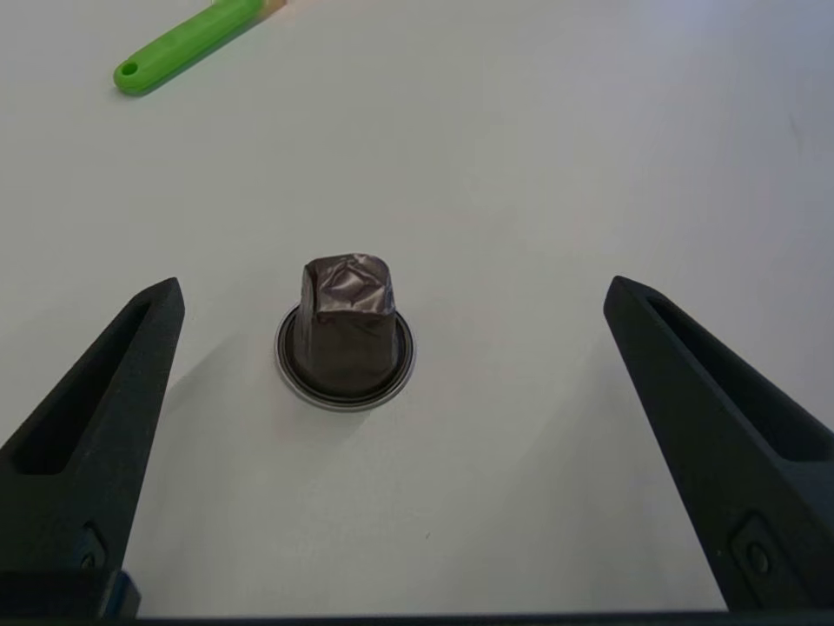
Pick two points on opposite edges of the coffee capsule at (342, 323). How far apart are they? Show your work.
True size ~ 3.8 cm
Edge pixels: (336, 255), (350, 407)
Apparent size = sqrt((350 - 336)**2 + (407 - 255)**2) = 153 px
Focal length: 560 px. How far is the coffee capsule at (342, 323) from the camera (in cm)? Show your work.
Distance from the camera = focal length * true size / apparent size = 560 * 3.8 / 153 = 13.9 cm
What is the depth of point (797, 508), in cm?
6.8
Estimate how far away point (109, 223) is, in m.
0.175
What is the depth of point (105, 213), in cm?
17.7
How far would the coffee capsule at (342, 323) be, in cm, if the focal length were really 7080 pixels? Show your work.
Distance from the camera = focal length * true size / apparent size = 7080 * 3.8 / 153 = 175.8 cm
